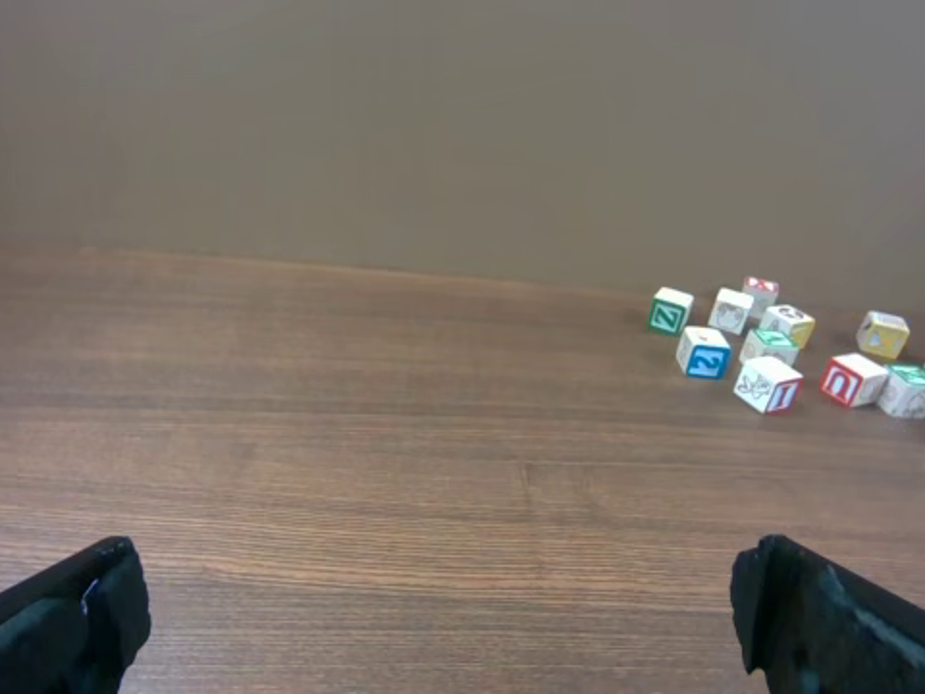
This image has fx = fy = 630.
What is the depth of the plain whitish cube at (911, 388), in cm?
49.0
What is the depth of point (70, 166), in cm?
56.9
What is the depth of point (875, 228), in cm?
61.3
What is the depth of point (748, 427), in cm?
44.3
